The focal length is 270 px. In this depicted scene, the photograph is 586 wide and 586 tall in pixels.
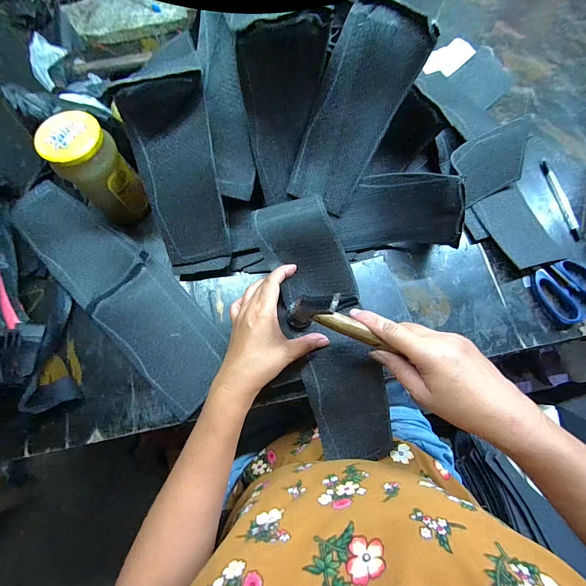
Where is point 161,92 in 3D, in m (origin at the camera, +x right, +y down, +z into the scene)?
(-0.136, -0.206, 0.279)

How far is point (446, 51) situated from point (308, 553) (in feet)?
2.472

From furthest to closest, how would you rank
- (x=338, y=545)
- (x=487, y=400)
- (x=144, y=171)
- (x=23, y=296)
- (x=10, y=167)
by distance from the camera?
1. (x=10, y=167)
2. (x=23, y=296)
3. (x=144, y=171)
4. (x=487, y=400)
5. (x=338, y=545)

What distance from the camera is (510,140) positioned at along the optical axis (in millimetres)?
392

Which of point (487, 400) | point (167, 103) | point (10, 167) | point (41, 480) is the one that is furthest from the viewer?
point (41, 480)

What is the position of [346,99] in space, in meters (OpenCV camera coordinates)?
(0.062, -0.227, 0.328)

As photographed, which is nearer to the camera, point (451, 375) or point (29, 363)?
point (451, 375)

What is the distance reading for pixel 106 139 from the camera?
0.330 m

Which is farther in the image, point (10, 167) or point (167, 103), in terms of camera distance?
point (10, 167)

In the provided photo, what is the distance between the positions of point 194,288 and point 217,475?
0.236 m

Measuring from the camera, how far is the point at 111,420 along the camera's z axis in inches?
13.19

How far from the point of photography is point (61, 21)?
1.678 feet

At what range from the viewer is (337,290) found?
350 millimetres

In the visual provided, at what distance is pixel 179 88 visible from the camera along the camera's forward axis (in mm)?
282

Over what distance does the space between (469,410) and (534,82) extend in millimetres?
616

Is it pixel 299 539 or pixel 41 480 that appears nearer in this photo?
pixel 299 539

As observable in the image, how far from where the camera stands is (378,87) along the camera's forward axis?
0.322 meters

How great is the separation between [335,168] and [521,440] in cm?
33.9

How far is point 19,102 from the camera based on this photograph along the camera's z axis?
33.0 cm

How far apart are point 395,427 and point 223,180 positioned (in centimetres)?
40.9

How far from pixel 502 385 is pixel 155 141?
0.430m

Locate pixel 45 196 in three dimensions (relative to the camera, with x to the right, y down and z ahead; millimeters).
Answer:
(-371, -144, 397)

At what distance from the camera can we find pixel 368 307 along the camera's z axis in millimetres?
365
